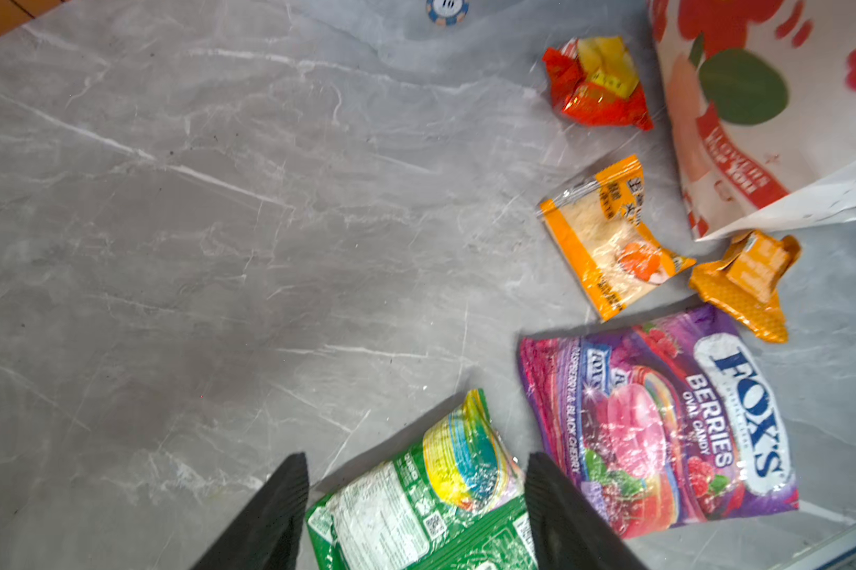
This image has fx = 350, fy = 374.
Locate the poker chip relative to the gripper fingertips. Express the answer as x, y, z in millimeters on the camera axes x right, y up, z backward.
(28, 292, -241)

